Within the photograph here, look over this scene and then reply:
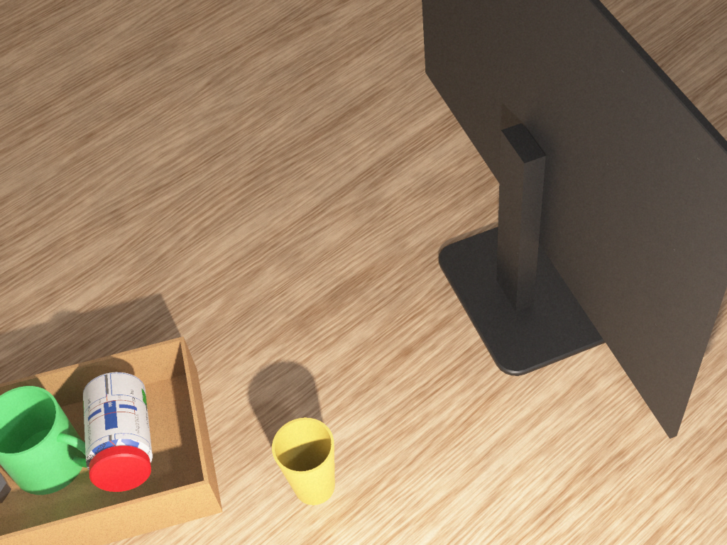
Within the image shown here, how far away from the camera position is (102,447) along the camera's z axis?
107.0 cm

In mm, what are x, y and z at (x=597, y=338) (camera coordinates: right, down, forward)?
(287, 81, 1223)

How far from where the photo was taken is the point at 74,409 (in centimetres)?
123.5

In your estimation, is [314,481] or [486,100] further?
[486,100]

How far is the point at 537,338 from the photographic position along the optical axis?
1231 mm

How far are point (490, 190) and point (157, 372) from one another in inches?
20.53

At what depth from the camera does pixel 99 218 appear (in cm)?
143.2

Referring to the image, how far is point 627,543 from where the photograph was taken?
1074mm

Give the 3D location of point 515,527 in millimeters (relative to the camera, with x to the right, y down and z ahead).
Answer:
(166, 280, 1096)

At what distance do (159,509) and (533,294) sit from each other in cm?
51.5

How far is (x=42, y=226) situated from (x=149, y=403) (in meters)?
0.36

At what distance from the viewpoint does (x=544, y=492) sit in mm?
1118

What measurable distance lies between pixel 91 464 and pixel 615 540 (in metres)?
0.57

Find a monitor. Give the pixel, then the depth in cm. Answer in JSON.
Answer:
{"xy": [583, 194], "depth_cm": 99.2}

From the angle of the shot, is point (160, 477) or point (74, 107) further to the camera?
point (74, 107)

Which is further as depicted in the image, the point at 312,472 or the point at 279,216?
the point at 279,216

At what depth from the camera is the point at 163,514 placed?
1.11 meters

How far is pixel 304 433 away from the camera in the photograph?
1.10 metres

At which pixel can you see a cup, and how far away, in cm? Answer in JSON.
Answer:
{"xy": [305, 454], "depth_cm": 113.4}
